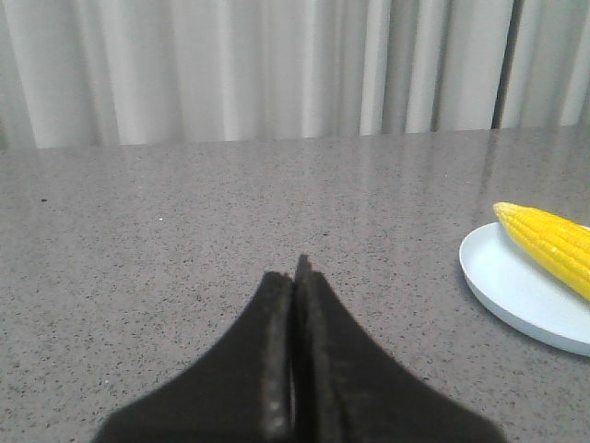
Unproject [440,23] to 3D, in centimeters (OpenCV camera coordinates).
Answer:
(23.8, -29.2, 74.9)

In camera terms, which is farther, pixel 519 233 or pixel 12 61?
pixel 12 61

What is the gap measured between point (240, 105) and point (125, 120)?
18.9 cm

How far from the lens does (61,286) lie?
1.329ft

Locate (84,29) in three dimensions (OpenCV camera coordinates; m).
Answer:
(-0.327, -0.264, 0.705)

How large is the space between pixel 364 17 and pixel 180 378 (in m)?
0.747

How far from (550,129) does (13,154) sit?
0.911 meters

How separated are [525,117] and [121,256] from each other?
748 millimetres

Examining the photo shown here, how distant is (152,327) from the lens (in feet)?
1.169

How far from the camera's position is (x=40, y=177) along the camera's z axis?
0.638 metres

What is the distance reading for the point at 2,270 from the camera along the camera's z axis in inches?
16.89

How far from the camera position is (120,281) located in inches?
16.25

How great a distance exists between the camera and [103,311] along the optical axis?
1.227 feet

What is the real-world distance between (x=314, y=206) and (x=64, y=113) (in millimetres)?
468

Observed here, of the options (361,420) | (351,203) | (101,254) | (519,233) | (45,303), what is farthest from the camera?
(351,203)

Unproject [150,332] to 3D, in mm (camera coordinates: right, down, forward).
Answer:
(-112, 101, 350)

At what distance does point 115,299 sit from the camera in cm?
38.8

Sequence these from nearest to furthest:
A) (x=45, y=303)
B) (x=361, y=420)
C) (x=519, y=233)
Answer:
(x=361, y=420) → (x=45, y=303) → (x=519, y=233)

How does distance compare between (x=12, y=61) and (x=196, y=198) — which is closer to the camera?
(x=196, y=198)

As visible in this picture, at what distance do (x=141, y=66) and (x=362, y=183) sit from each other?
1.299 ft

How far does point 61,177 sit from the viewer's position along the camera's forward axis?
63.7 cm

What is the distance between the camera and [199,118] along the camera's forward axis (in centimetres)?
77.5

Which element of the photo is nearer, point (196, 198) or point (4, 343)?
point (4, 343)
